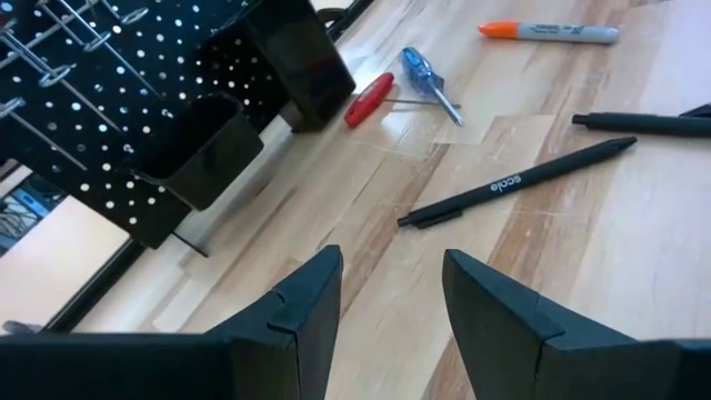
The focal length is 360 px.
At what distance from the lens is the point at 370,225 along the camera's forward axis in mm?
273

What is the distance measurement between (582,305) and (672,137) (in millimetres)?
112

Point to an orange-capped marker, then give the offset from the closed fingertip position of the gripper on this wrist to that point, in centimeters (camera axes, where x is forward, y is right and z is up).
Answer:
(550, 32), offset (19.3, 15.2, 16.3)

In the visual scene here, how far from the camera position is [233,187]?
43.5cm

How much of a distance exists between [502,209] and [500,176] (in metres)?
0.029

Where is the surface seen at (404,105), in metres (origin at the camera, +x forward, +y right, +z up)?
(0.359, 0.046, 0.098)

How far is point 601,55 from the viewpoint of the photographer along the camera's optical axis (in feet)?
0.871

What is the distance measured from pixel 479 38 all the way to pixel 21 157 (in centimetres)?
43.2

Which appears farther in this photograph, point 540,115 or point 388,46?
point 388,46

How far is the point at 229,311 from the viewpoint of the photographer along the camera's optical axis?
289 millimetres

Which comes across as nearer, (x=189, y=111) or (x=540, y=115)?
(x=540, y=115)

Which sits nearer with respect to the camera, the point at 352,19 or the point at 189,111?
the point at 189,111

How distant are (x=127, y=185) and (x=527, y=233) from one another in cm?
36.0

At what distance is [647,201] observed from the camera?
18.1 centimetres

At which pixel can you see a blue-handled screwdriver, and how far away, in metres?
[421, 69], 0.348 metres

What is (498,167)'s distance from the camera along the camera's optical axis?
246 mm

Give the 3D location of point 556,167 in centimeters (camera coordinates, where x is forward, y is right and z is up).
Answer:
(21.4, 11.8, 2.1)

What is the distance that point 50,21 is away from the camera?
29.6 cm

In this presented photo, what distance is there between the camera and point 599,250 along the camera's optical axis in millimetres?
178
